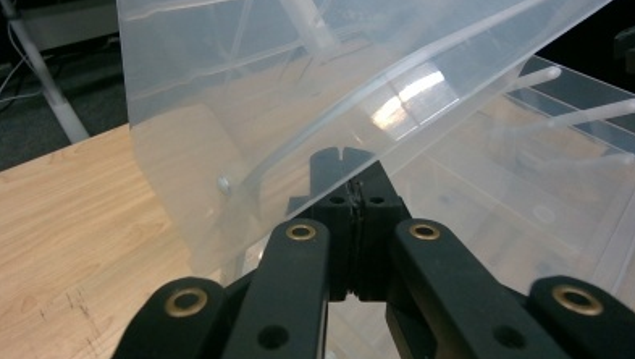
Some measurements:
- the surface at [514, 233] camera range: 0.371 meters
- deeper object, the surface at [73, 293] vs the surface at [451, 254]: the surface at [73, 293]
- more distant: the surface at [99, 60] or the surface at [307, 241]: the surface at [99, 60]
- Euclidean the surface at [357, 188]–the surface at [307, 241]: 0.028 meters
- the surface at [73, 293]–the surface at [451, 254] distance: 0.346 meters
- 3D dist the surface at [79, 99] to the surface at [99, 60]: 0.358 meters
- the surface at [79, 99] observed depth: 1.568 meters
